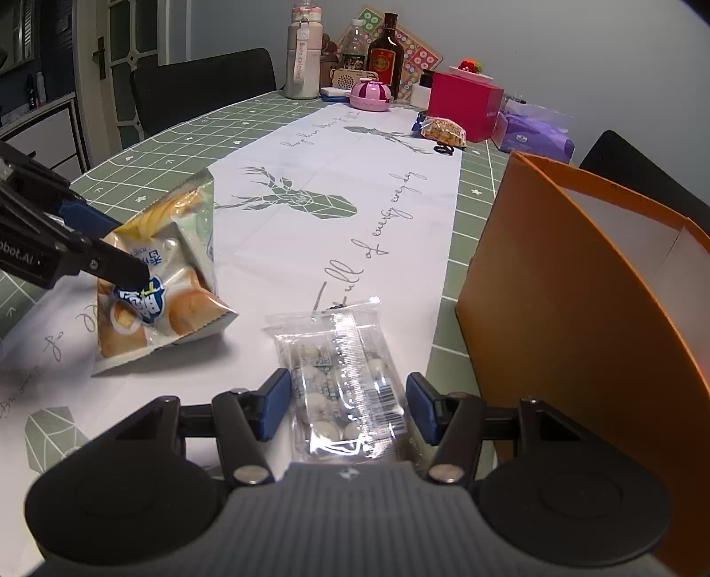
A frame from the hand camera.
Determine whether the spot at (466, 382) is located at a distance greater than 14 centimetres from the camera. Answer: yes
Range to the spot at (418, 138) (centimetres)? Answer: approx. 50.3 centimetres
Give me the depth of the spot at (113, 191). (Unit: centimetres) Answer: approx. 30.9 centimetres
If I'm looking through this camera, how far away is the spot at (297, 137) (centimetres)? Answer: approx. 44.8 centimetres
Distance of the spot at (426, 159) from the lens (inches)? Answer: approx. 16.9 inches
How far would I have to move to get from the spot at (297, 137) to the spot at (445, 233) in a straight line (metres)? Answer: approx. 0.291 metres
